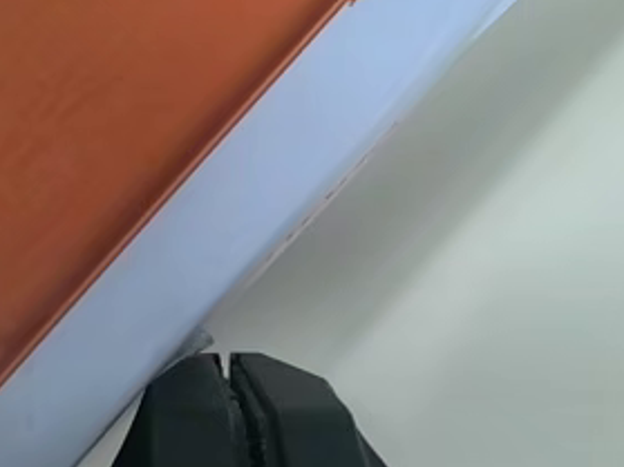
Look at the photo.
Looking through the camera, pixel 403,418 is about 0.131 meters away.
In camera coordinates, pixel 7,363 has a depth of 0.085 meters.
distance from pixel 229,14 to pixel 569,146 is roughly 0.066 meters
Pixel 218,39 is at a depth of 0.102 meters.
